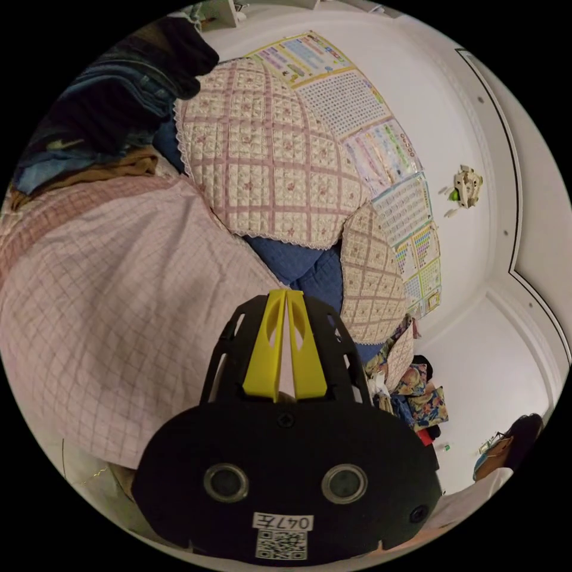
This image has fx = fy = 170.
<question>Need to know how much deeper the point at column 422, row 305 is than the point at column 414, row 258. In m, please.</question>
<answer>0.51</answer>
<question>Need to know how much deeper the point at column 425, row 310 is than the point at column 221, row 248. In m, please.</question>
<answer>1.71</answer>
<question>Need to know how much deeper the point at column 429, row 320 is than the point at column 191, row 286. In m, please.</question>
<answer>2.10</answer>
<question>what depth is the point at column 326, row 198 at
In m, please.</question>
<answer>0.81</answer>
